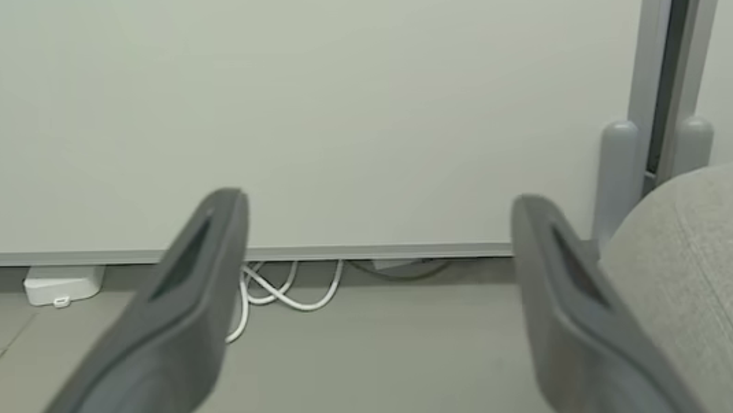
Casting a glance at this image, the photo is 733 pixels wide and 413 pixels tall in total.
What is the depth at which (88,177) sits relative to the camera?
81.8 cm

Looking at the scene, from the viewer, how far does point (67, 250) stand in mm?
879

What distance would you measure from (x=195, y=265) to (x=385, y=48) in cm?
63.8

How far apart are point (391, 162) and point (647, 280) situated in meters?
0.416

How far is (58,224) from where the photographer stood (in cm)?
85.8

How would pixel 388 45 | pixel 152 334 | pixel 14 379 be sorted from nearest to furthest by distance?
pixel 152 334 → pixel 388 45 → pixel 14 379

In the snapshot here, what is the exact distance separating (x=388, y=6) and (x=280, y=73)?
0.458ft

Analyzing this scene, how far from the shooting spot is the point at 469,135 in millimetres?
752

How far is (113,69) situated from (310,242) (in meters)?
0.306

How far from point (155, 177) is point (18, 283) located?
1.065 ft

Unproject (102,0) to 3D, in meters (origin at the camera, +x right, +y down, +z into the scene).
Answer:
(-0.280, -0.216, 0.698)

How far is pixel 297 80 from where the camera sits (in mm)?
731

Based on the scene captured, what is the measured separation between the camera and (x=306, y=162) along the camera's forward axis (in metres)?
0.786

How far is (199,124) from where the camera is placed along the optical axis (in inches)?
30.23

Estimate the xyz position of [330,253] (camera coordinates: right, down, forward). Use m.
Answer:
(-0.048, 0.059, 0.852)

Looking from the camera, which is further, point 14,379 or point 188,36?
point 14,379

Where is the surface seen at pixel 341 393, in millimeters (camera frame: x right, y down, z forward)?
(-29, 207, 753)

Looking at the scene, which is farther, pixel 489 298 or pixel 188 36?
pixel 489 298

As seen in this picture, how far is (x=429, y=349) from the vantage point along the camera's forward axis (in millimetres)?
799

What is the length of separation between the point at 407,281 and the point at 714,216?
1.797ft

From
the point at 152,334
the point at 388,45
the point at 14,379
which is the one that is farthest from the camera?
the point at 14,379

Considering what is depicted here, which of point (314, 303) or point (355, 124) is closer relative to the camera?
point (355, 124)

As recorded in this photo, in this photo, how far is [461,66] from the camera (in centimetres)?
70.9
